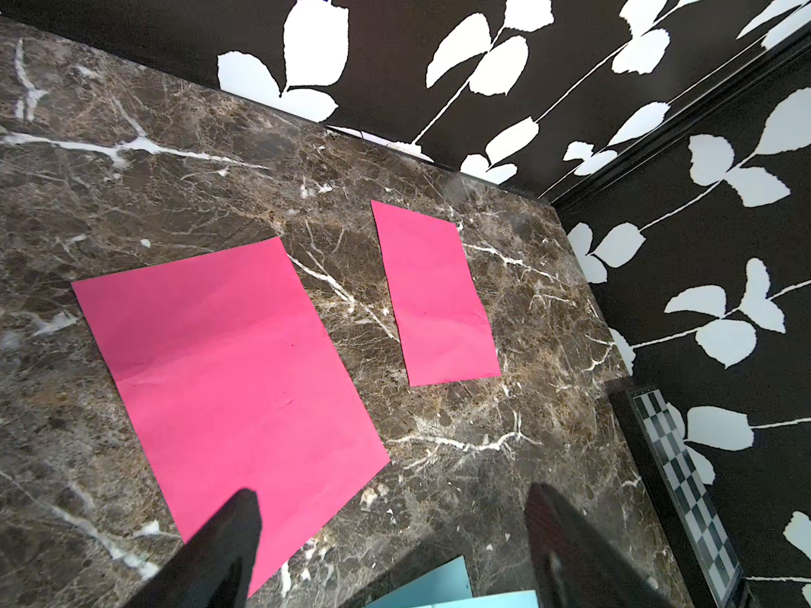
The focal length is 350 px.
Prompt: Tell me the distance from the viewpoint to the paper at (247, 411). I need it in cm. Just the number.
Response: 24.7

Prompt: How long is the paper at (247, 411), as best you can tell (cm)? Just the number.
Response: 20.7

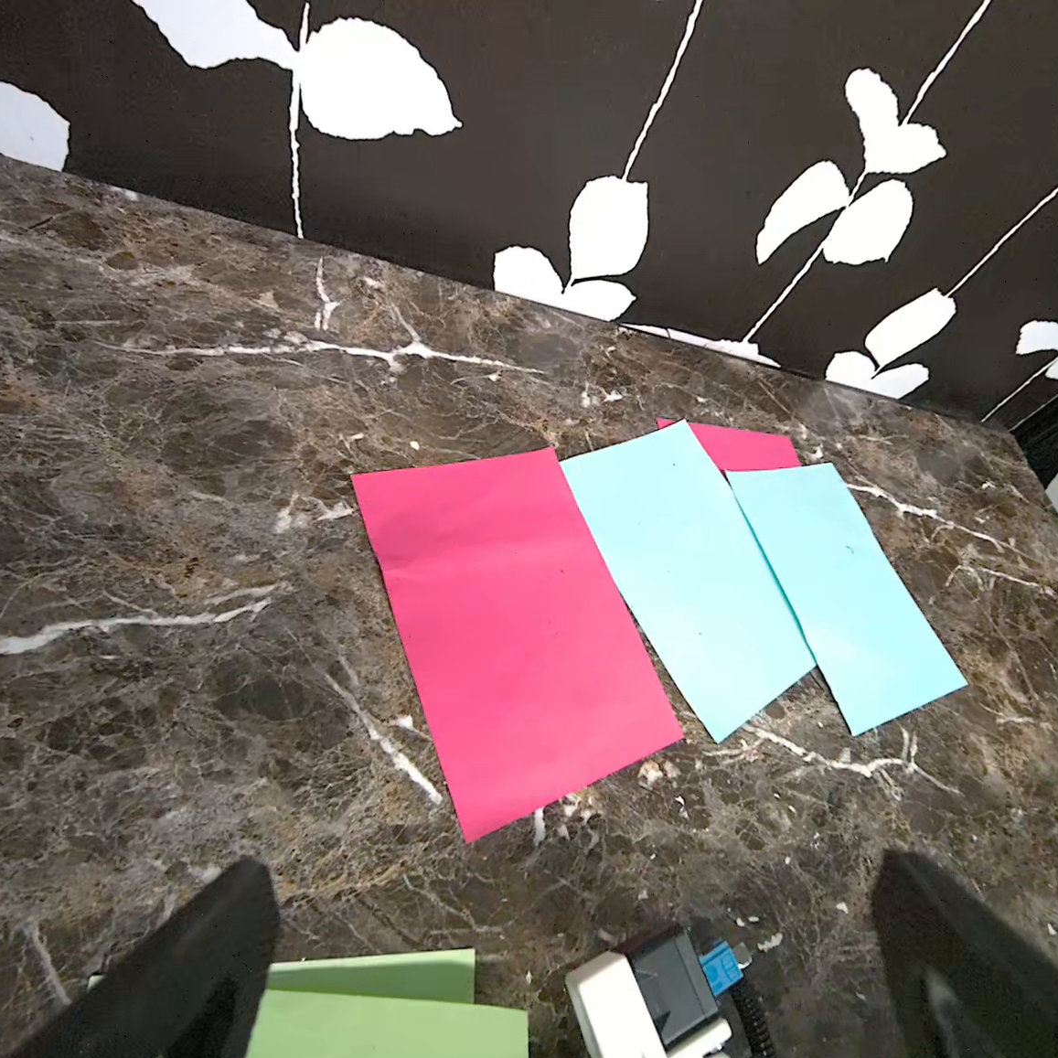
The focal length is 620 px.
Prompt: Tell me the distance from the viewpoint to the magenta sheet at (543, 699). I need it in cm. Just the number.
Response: 35.5

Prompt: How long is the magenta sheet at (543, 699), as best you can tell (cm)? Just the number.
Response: 20.8

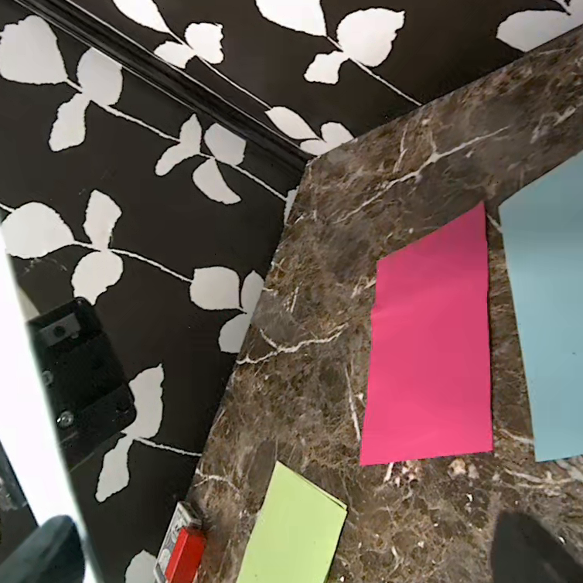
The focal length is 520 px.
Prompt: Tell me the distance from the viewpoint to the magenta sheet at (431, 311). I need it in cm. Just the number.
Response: 48.1

